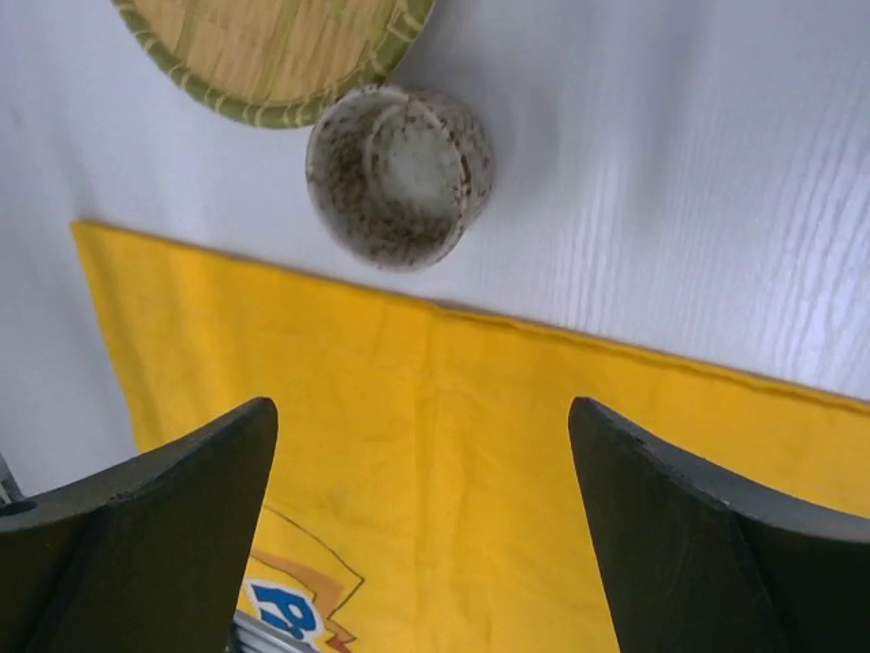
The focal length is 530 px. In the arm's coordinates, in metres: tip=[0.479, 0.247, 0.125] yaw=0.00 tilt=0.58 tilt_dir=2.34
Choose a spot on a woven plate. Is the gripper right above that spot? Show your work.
Woven plate: at (267, 61)
Going straight down, the gripper lands at: (525, 278)
Gap right in the picture ≈ -0.118 m
Gap up in the picture ≈ 0.085 m
Picture right, in the arm's axes = (cos(yaw), sin(yaw)) = (cos(0.00), sin(0.00)) = (1.000, 0.000)
Picture up, in the arm's axes = (-sin(yaw), cos(yaw)) = (0.000, 1.000)
Move = gap right × picture right + gap up × picture up = -0.118 × (1.000, 0.000) + 0.085 × (0.000, 1.000) = (-0.118, 0.085) m
New position = tip + move = (0.479, 0.247) + (-0.118, 0.085) = (0.361, 0.332) m
Length of the move = √((-0.118)² + 0.085²) = 0.145 m
Lined up (within 0.02 m)? 0.145 ≥ 0.02, so no
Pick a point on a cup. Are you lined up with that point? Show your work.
Cup: at (400, 157)
Going straight down, the gripper lands at: (525, 278)
Gap right in the picture ≈ -0.058 m
Gap up in the picture ≈ 0.048 m
Picture right, in the arm's axes = (cos(yaw), sin(yaw)) = (cos(0.00), sin(0.00)) = (1.000, 0.000)
Picture up, in the arm's axes = (-sin(yaw), cos(yaw)) = (0.000, 1.000)
Move = gap right × picture right + gap up × picture up = -0.058 × (1.000, 0.000) + 0.048 × (0.000, 1.000) = (-0.058, 0.048) m
New position = tip + move = (0.479, 0.247) + (-0.058, 0.048) = (0.421, 0.295) m
Length of the move = √((-0.058)² + 0.048²) = 0.075 m
Lined up (within 0.02 m)? 0.075 ≥ 0.02, so no
